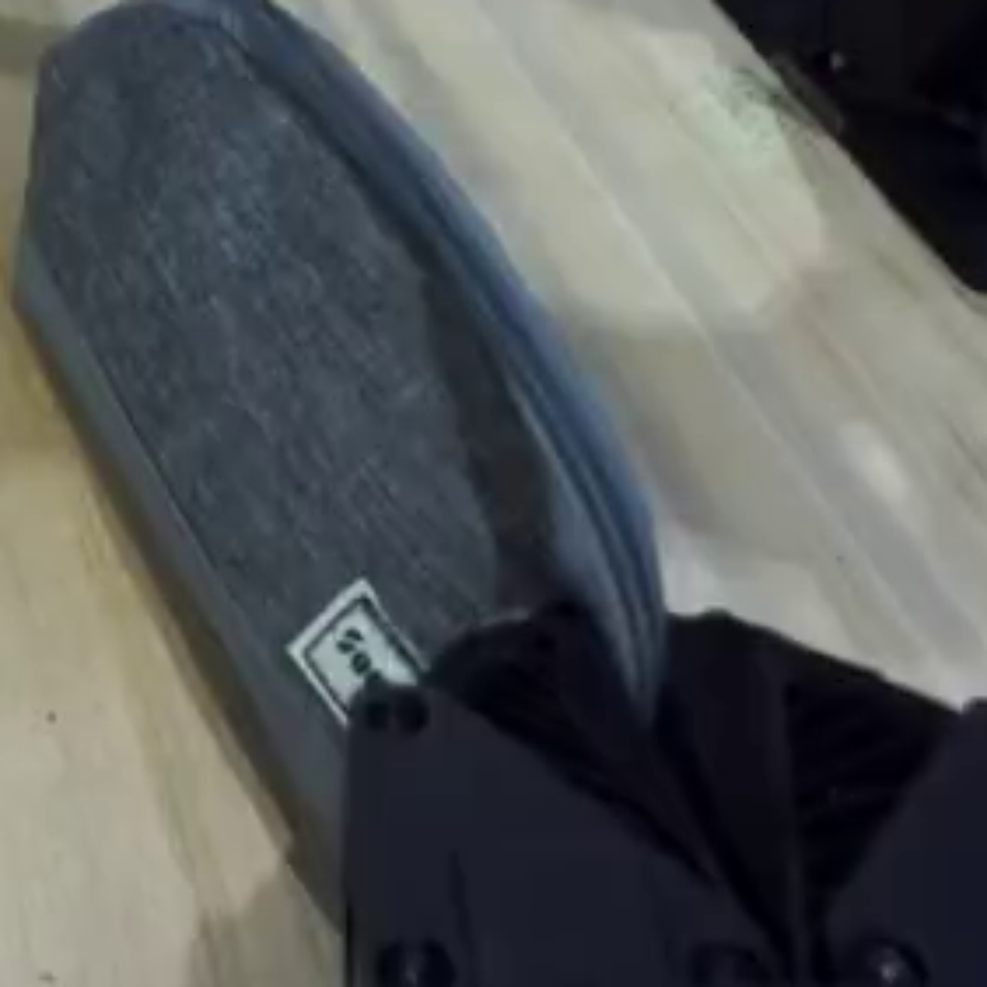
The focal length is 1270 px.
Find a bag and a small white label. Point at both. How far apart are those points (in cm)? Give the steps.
Bag: at (337, 411), depth ≈ 22.3 cm
Small white label: at (351, 652), depth ≈ 21.9 cm
Offset in the image plane ≈ 4.2 cm
Depth offset = 22.3 - 21.9 = 0.4 cm
Total distance = sqrt(offset in the image plane^2 + depth offset^2) = sqrt(4.2^2 + 0.4^2) = 4.2 cm
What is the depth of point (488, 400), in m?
0.210
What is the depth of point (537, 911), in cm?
11.9
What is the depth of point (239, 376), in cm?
23.4
